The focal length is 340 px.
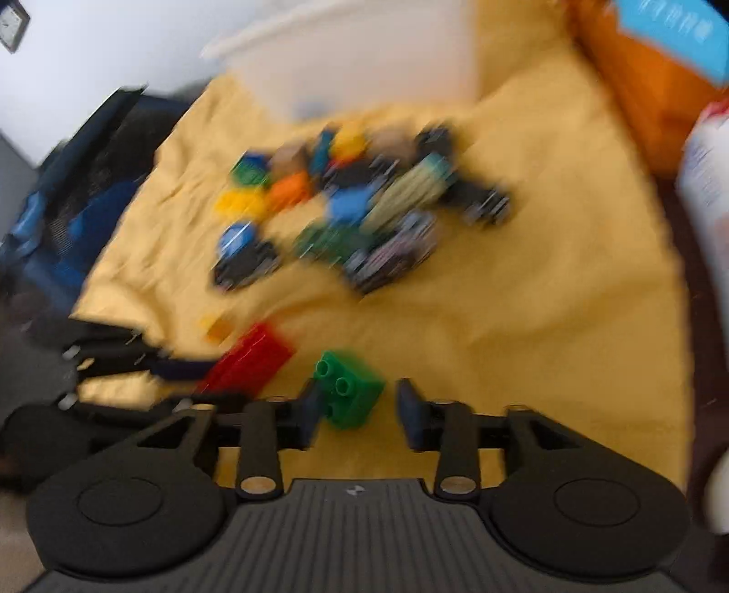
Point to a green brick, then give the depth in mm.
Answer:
(349,395), 147 mm

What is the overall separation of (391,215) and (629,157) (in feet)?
0.614

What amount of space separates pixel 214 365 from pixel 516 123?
283mm

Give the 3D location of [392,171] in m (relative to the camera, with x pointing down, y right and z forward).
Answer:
(-0.094, 0.023, 0.228)

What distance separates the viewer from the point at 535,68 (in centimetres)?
25.1

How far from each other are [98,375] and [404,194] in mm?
216

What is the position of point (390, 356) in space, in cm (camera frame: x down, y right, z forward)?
(2.7, 1.7, 18.1)

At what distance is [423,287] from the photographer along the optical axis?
0.192 meters

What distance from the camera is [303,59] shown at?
0.254m

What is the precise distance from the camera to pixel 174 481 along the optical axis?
5.0 cm

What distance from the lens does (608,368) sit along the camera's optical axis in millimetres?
132

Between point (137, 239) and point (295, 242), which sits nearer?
point (295, 242)

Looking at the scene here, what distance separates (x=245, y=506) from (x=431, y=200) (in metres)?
0.206

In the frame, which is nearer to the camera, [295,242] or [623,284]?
[623,284]

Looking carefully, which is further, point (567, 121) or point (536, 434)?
point (567, 121)

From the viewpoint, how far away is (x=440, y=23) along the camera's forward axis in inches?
7.46

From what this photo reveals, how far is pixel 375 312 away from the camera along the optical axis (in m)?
0.196

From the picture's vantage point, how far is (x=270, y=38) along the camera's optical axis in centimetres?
22.9
